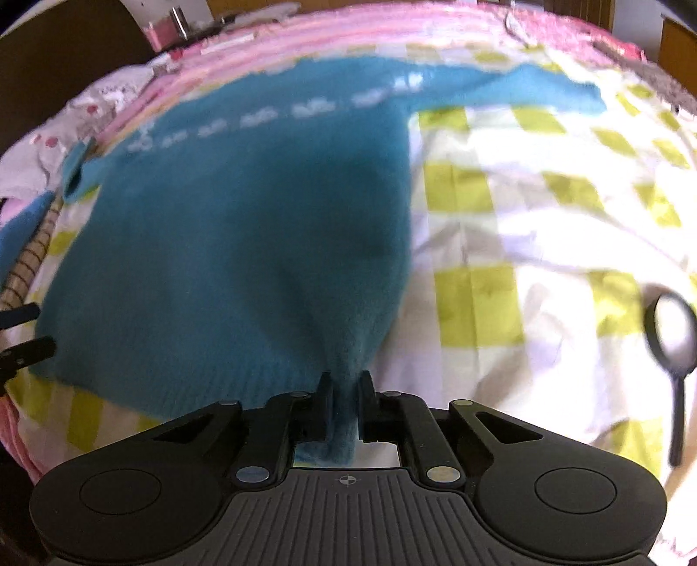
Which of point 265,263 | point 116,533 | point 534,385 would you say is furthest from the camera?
point 265,263

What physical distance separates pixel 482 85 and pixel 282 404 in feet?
1.125

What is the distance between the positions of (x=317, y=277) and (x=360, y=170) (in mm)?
106

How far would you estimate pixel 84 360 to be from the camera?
0.729ft

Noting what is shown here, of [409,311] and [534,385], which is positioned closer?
[534,385]

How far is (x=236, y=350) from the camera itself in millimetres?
196

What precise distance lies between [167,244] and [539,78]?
0.423m

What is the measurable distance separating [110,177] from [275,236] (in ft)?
1.122

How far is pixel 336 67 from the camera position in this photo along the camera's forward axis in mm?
376

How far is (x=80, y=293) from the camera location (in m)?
0.260

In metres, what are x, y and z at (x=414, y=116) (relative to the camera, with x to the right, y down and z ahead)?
(0.070, -0.196, 0.299)

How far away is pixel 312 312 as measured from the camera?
0.638 feet

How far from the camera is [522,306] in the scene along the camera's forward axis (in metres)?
0.184

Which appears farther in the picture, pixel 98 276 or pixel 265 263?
pixel 98 276

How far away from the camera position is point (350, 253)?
8.30 inches

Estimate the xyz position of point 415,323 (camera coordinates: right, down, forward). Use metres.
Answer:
(0.041, 0.013, 0.194)

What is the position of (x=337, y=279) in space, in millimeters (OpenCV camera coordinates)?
(-7, -14, 201)

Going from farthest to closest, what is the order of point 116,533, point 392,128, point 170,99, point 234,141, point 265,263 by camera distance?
point 170,99, point 234,141, point 392,128, point 265,263, point 116,533

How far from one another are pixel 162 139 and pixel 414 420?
0.519m

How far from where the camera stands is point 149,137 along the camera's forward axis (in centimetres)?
39.7

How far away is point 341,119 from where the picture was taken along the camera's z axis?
29.8 cm

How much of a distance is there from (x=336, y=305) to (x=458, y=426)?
4.78 inches

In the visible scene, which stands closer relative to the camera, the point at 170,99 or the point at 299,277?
the point at 299,277
